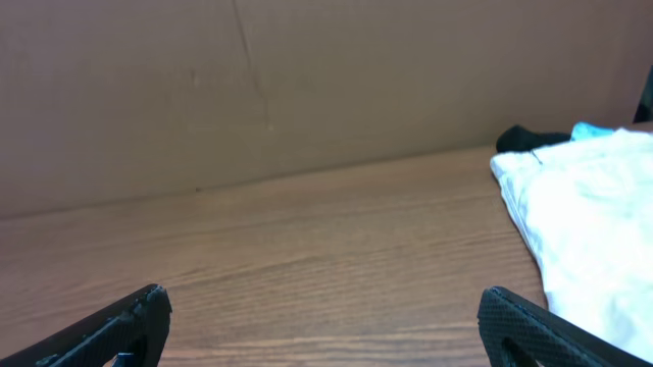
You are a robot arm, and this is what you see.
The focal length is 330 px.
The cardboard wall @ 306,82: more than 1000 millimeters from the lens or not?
No.

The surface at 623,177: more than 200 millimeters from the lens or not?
Yes.

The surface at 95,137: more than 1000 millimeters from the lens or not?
No.

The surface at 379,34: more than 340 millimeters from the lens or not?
Yes.

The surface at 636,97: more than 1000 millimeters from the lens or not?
No.

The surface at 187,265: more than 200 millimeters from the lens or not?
Yes.

